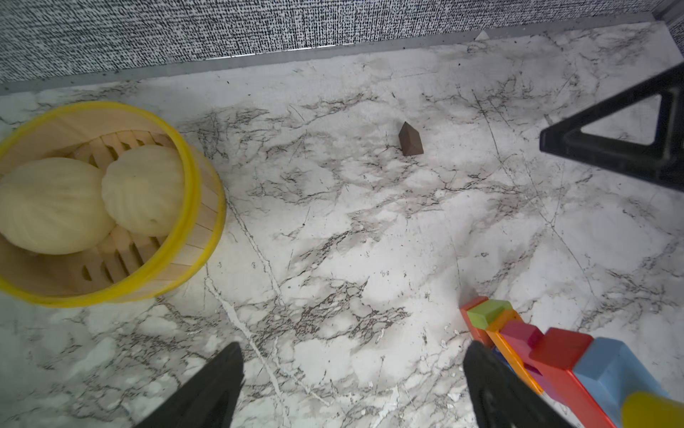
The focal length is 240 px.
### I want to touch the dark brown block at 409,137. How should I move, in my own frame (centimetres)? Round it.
Right 7 cm / up 4 cm / forward 23 cm.

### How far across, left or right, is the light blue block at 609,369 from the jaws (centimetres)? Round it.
Right 14 cm.

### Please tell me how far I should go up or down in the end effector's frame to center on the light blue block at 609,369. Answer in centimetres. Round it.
Down 4 cm.

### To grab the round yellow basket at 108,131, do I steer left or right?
Left.

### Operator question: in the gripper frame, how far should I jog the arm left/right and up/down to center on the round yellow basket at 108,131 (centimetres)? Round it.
Left 23 cm / up 6 cm.

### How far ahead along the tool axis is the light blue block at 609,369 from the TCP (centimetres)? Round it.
2 cm.

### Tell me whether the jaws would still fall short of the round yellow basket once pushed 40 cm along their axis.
No.

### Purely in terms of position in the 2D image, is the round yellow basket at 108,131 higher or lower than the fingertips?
Higher.

